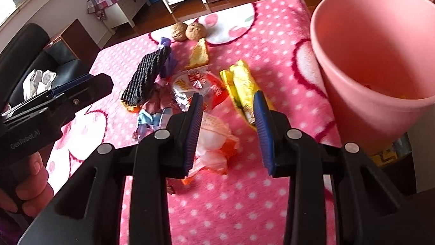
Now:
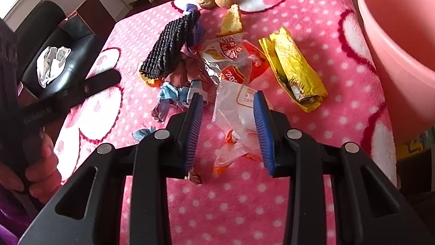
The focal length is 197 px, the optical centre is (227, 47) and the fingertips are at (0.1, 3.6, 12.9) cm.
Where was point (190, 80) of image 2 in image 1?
[163, 107]
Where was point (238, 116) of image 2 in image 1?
[198, 137]
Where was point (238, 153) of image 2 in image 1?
[198, 167]
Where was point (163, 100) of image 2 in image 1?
[141, 125]
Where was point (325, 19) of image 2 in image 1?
[281, 49]
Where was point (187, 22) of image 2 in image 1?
[159, 57]
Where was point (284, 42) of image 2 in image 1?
[240, 73]
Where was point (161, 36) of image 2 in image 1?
[139, 68]
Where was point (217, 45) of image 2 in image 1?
[185, 77]
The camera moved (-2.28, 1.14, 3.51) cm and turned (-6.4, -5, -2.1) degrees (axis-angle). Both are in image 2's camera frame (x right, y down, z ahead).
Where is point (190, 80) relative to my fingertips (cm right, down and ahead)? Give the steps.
Same point in image 1: (163, 107)
Lens distortion: small
With the camera's turn undone = (163, 107) rotated by (6.4, 5, 2.1) degrees = (181, 81)
Disparity in x = 181 - 190 = -9 px, too small to triangulate
Depth by eye ≈ 20.1 cm
Right of the camera = (x - centre x) * depth / focal length = (190 - 227) * 20.1 / 197 = -3.8 cm
Down from the camera = (y - centre y) * depth / focal length = (80 - 47) * 20.1 / 197 = 3.4 cm
From the fingertips = (right, down, depth) - fingertips = (-3.8, 3.4, 20.1) - (0.1, 3.6, 12.9) = (-3.9, -0.2, 7.2) cm
Would the fingertips close on that exact spot? no
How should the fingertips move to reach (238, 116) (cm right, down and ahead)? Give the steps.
Same point in image 1: (198, 137)
Lens distortion: too large to triangulate
Depth by eye ≈ 14.2 cm
Right of the camera ≈ 0.9 cm
Down from the camera ≈ 5.2 cm
From the fingertips = (right, down, depth) - fingertips = (0.9, 5.2, 14.2) - (0.1, 3.6, 12.9) = (0.8, 1.6, 1.3) cm
Would the fingertips close on that exact spot? no
